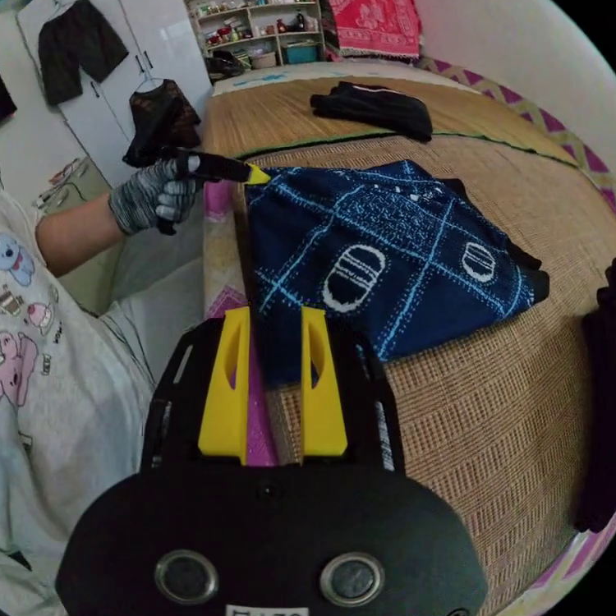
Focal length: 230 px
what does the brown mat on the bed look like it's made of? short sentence It looks like woven straw or a similar plant fibre.
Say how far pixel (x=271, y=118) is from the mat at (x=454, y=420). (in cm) About 81.8 cm
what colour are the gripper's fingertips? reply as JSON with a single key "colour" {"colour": "yellow"}
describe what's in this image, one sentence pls A person wearing a striped glove holds a yellow-tipped gripper at a dark blue patterned garment on a bed covered with a woven mat, with another yellow-fingered gripper in the foreground and clothes hanging on white cabinet doors behind.
